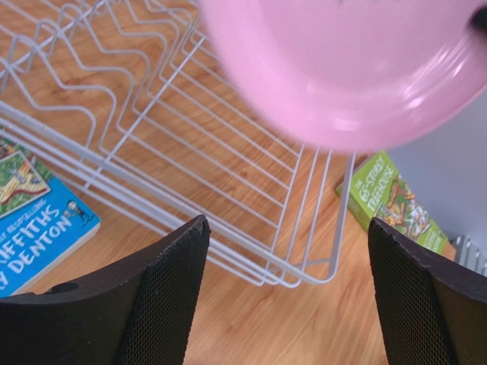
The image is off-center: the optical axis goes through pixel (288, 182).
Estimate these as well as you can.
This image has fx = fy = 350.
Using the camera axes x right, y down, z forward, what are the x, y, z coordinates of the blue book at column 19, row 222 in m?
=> (-0.203, 0.030, 0.258)
